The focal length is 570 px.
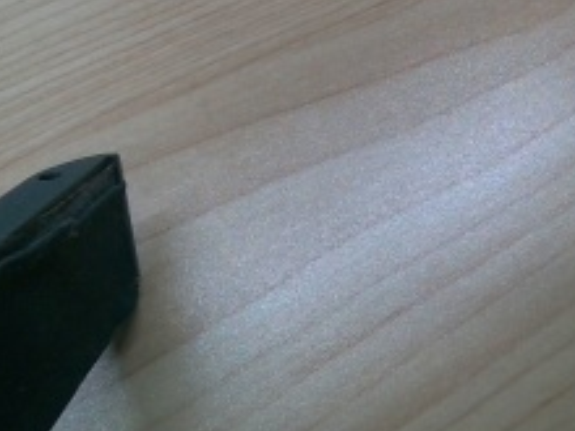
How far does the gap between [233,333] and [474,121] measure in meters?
0.059

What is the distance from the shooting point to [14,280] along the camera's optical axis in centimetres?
6.5

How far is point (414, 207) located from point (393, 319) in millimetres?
21

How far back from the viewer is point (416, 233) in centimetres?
10.0

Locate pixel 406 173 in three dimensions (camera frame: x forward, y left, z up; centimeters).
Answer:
(10.4, -2.2, 0.8)

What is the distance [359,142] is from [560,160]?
39 millimetres

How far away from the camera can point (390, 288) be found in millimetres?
98

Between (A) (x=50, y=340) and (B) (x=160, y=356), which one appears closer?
(A) (x=50, y=340)

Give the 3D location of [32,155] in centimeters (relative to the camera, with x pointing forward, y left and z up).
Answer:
(11.4, 4.7, 1.1)

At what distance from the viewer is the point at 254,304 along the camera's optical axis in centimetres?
10.0

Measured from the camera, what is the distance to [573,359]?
91 mm

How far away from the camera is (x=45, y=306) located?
7.1 cm

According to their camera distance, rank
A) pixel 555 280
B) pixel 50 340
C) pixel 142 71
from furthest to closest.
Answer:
pixel 142 71
pixel 555 280
pixel 50 340

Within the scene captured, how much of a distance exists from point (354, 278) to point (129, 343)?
0.039 meters

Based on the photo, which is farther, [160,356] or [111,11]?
[111,11]

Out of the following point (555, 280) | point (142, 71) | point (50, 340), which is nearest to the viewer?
point (50, 340)

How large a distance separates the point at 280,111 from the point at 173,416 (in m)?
0.057

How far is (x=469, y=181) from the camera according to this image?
0.102 m

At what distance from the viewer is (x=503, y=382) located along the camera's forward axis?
91 millimetres

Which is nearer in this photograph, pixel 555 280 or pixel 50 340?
pixel 50 340

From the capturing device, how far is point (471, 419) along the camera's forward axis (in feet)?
0.296

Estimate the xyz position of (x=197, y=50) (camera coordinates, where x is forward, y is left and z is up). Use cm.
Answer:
(11.7, 1.8, 3.3)
